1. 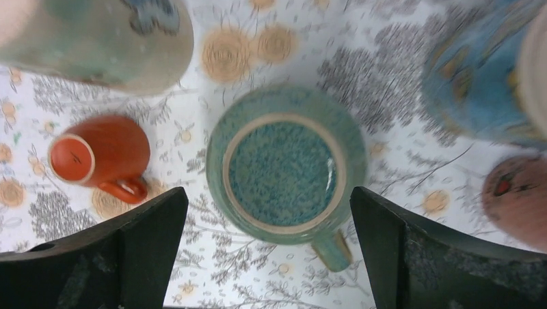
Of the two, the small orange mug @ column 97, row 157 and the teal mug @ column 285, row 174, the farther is the small orange mug.
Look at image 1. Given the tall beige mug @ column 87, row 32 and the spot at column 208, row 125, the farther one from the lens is the spot at column 208, row 125.
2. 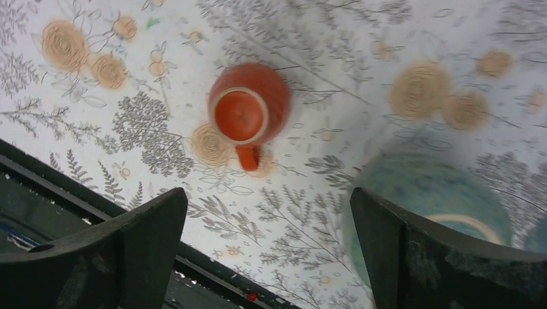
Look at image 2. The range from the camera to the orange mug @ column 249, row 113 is 19.2 cm.
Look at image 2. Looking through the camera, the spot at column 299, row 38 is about 22.7 cm away.
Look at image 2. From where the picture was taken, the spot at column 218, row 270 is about 30.3 cm away.
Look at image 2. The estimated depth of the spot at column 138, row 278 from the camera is 9.4 cm.
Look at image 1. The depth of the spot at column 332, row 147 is 16.7 cm.
